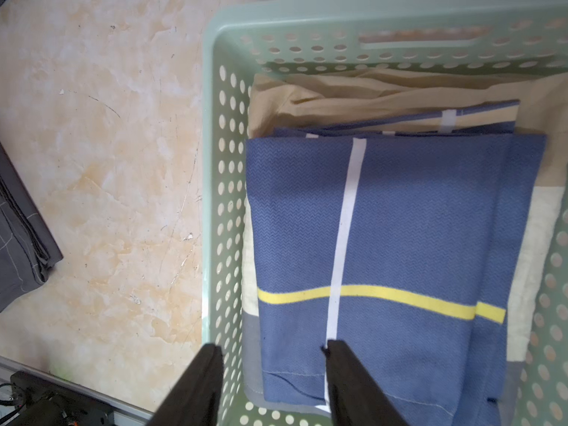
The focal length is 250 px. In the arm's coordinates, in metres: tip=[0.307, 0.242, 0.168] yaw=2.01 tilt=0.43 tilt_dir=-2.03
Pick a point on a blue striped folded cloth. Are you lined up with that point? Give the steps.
Blue striped folded cloth: at (395, 232)
Spot straight below the gripper: (304, 279)
Error right in the picture ≈ 0.059 m
Error up in the picture ≈ 0.034 m
Picture right, in the arm's axes = (cos(yaw), sin(yaw)) = (cos(2.01), sin(2.01)) = (-0.425, 0.905)
Picture up, in the arm's axes = (-sin(yaw), cos(yaw)) = (-0.905, -0.425)
Move = error right × picture right + error up × picture up = 0.059 × (-0.425, 0.905) + 0.034 × (-0.905, -0.425) = (-0.056, 0.039) m
Goal = tip + move = (0.307, 0.242) + (-0.056, 0.039) = (0.251, 0.281) m
Distance to move = √((-0.056)² + 0.039²) = 0.068 m
Lined up (within 0.02 m)? 0.068 ≥ 0.02, so no
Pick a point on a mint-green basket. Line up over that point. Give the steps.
Mint-green basket: at (217, 154)
Spot straight below the gripper: (304, 279)
Error right in the picture ≈ -0.061 m
Error up in the picture ≈ 0.083 m
Picture right, in the arm's axes = (cos(yaw), sin(yaw)) = (cos(2.01), sin(2.01)) = (-0.425, 0.905)
Picture up, in the arm's axes = (-sin(yaw), cos(yaw)) = (-0.905, -0.425)
Move = error right × picture right + error up × picture up = -0.061 × (-0.425, 0.905) + 0.083 × (-0.905, -0.425) = (-0.049, -0.090) m
Goal = tip + move = (0.307, 0.242) + (-0.049, -0.090) = (0.258, 0.152) m
Distance to move = √((-0.049)² + (-0.090)²) = 0.102 m
Lined up to begin with (within 0.02 m)? 0.102 ≥ 0.02, so no
